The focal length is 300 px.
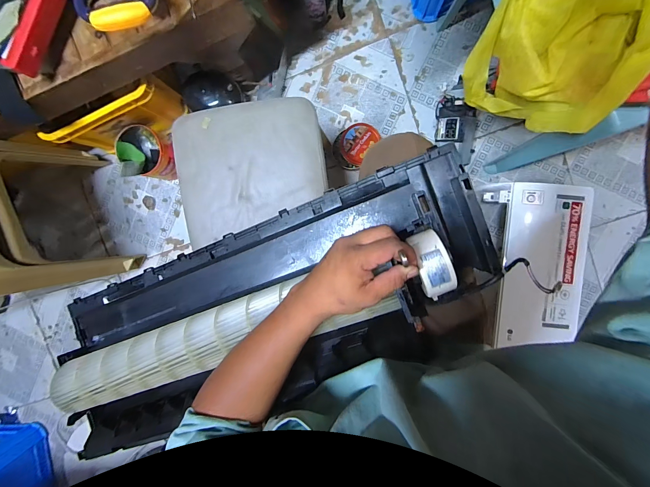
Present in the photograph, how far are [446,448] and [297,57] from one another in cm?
110.4

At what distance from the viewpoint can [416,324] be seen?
371mm

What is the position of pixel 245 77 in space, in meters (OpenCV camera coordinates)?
(-0.253, -0.526, 0.937)

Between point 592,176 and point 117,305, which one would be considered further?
point 592,176

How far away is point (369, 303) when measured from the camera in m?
0.33

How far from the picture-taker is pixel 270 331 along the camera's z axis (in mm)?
376

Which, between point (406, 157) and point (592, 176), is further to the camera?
point (592, 176)

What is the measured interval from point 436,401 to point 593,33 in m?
0.62

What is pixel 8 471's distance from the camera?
1.12m

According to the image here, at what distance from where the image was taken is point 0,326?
119.4 centimetres

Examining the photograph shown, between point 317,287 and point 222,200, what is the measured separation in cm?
33.9

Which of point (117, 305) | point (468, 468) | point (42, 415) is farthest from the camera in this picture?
point (42, 415)

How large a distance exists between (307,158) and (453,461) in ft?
1.62

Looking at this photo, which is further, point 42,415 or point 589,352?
point 42,415

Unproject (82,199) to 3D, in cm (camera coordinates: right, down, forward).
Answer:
(-96.5, -17.6, 117.7)

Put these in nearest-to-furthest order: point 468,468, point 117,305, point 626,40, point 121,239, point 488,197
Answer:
point 468,468
point 626,40
point 117,305
point 488,197
point 121,239

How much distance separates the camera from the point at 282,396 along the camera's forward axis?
44.1 cm

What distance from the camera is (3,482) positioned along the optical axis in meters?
1.10

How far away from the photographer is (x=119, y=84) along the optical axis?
766 mm

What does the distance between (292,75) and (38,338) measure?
144.7 cm

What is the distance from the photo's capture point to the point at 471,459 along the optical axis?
0.22 m

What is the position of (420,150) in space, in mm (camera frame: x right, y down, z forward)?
(154, -150, 477)

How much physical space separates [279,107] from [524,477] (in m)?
0.59
